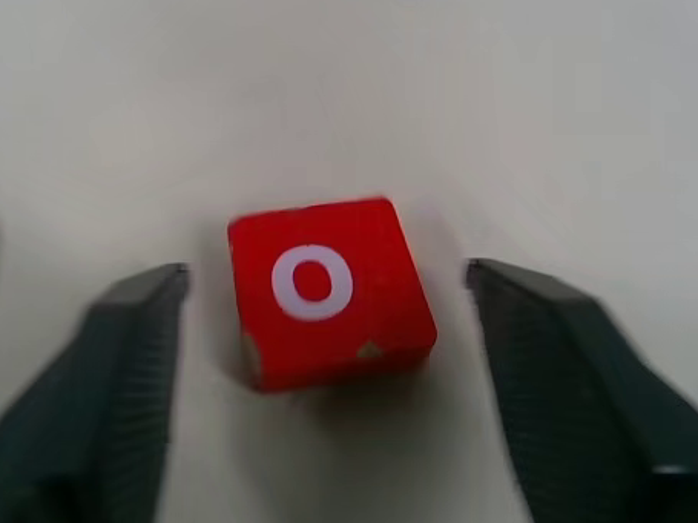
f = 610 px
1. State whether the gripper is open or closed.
open
2. Let me know the depth of the point at column 302, row 284. [mm] Tell me briefly.
Somewhere near 105 millimetres.
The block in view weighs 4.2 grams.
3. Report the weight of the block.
4.2 grams
4. Give me the depth of the red block @ column 330, row 292. [mm] Tell me briefly.
105 millimetres.
5. Is the point at column 333, row 493 more distant from the camera than 41 millimetres? Write 1 for yes and 0 for no.
1
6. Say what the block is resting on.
a plain whitish surface
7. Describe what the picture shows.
A red block marked with a white ring or letter O sits on a pale surface between two dark gripper fingers.
